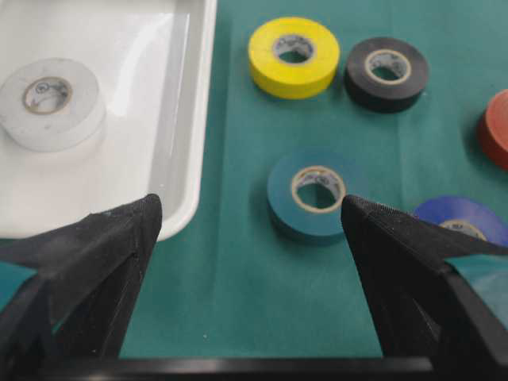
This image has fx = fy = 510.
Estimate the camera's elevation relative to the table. 32.0 centimetres
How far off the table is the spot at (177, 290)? 0.0 centimetres
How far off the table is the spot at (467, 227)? 1.9 centimetres
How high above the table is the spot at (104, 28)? 0.0 centimetres
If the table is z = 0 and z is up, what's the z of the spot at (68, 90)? 2.3 centimetres
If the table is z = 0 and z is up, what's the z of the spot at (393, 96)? 1.8 centimetres
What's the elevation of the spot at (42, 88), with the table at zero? 1.9 centimetres
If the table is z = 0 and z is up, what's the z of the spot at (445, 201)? 1.9 centimetres
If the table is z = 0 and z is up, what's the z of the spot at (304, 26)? 1.8 centimetres
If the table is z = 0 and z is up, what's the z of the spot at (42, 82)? 2.2 centimetres
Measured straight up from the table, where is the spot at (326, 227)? 1.9 centimetres
